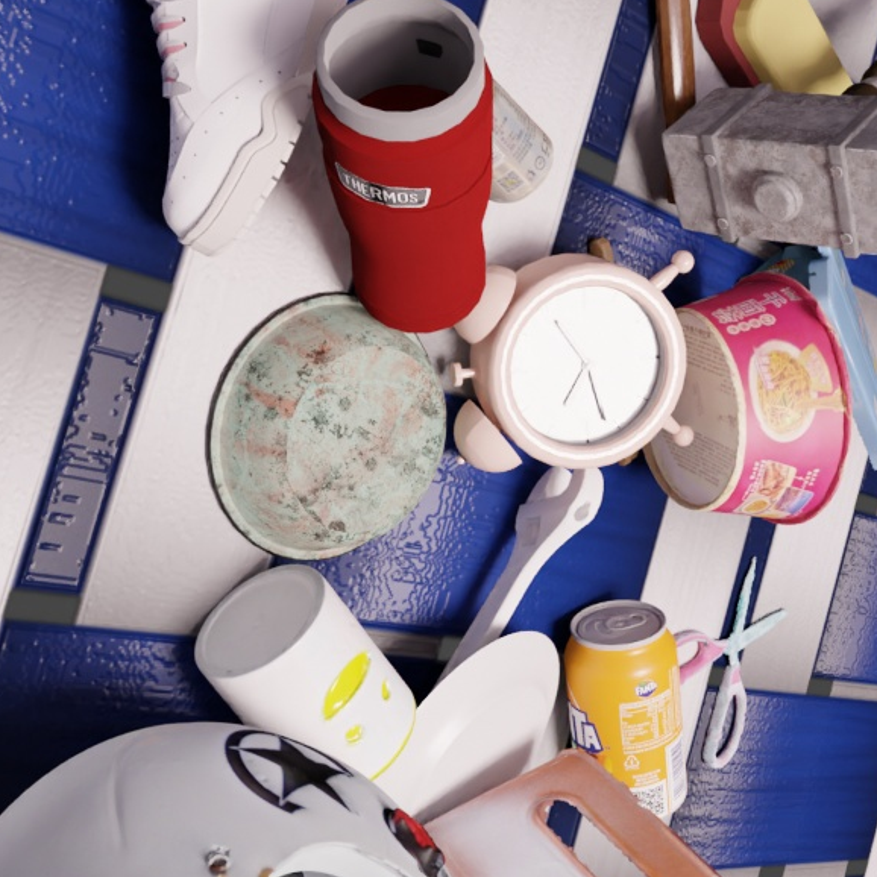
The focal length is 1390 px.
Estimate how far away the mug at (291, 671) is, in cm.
77.3
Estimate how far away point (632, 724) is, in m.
0.939
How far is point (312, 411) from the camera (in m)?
0.775
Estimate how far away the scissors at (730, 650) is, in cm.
111.3
